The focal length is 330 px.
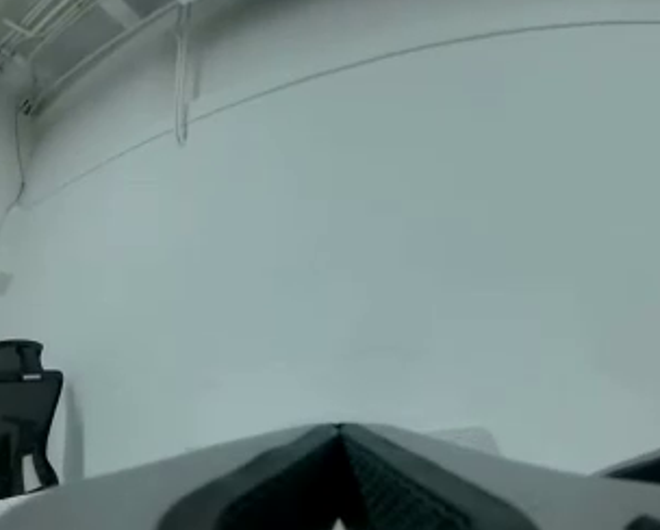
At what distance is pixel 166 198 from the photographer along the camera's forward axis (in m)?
1.30

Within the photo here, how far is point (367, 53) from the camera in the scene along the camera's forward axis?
1.16m

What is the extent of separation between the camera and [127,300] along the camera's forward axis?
1249 millimetres

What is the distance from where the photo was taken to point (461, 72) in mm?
1012

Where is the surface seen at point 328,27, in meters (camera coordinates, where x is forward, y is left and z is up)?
(1.262, 0.007, 1.050)

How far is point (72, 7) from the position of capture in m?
1.36

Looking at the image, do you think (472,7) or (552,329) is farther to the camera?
(472,7)

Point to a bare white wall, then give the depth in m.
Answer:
(506, 216), 0.872 m

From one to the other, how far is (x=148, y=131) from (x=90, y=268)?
728mm

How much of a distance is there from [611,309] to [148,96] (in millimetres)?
2182

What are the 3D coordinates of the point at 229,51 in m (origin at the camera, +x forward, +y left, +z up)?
(1.441, 0.508, 1.075)

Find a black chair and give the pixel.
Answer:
(11, 420)

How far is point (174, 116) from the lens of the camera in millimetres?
1409

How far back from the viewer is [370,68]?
1129mm

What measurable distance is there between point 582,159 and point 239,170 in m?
1.18

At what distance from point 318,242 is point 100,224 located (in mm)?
1154

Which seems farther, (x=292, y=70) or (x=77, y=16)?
(x=77, y=16)

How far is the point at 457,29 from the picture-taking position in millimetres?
1059

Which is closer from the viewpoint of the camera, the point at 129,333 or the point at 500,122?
the point at 500,122
